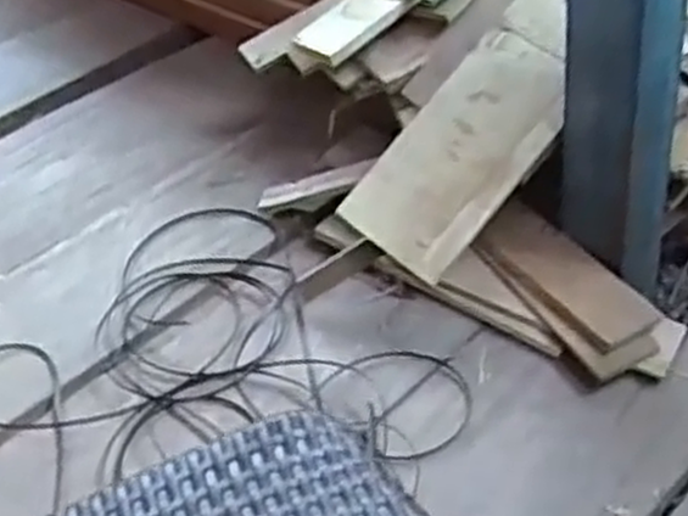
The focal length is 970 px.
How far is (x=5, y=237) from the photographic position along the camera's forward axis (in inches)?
58.04

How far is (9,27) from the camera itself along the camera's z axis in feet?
6.747

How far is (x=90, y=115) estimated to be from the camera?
1710mm

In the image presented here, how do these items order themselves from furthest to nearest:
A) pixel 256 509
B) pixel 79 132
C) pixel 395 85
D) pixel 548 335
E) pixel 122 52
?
pixel 122 52
pixel 79 132
pixel 395 85
pixel 548 335
pixel 256 509

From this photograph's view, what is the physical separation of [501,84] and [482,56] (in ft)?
0.154

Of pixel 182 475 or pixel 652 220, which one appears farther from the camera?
pixel 652 220

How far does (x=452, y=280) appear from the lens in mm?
1264

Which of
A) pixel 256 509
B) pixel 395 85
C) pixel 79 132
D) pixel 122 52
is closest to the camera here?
pixel 256 509

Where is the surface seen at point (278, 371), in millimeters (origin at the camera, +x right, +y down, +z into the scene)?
(-82, 142, 1210)

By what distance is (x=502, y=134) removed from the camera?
1.238m

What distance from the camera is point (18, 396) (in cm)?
121.3

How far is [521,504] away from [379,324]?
1.051 ft

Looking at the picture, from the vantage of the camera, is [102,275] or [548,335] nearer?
[548,335]

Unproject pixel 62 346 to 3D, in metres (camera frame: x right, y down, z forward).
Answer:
(-0.362, 0.114, 1.264)

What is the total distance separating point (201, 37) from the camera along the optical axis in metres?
1.904

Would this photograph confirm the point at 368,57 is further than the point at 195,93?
No

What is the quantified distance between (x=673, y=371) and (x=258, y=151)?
73.2 centimetres

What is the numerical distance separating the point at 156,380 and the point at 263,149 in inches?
19.21

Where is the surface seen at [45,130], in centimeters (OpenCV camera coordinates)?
(-51.2, -21.9, 168.7)

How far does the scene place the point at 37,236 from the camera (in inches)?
57.40

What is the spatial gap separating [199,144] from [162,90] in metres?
0.218

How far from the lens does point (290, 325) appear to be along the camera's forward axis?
1.267 m

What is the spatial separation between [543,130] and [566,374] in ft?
1.017
